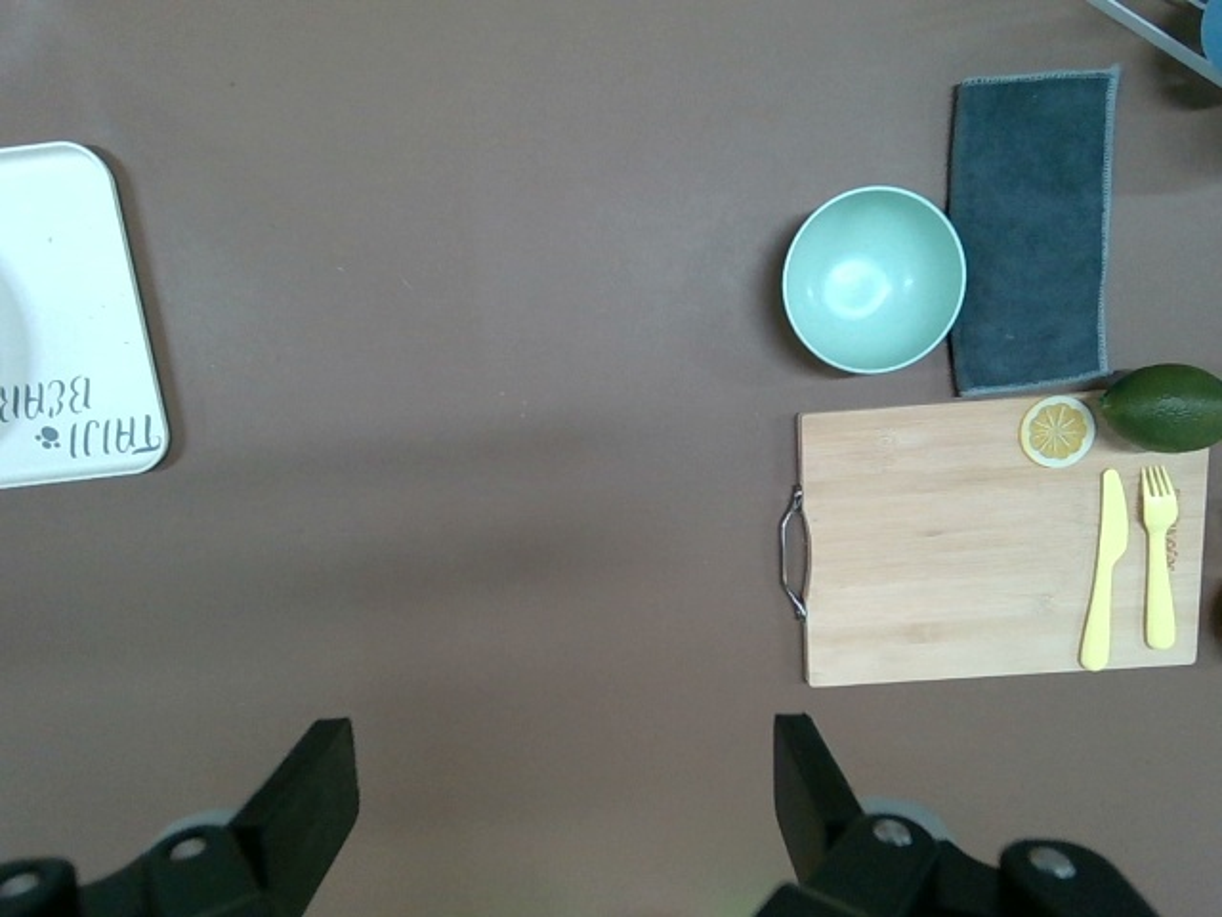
Q: Find the true width of the lemon slice.
1. 4.9 in
2. 2.3 in
3. 10.1 in
A: 2
Q: What distance separates the wooden cutting board from the camera?
1. 37.8 in
2. 59.8 in
3. 23.9 in
A: 3
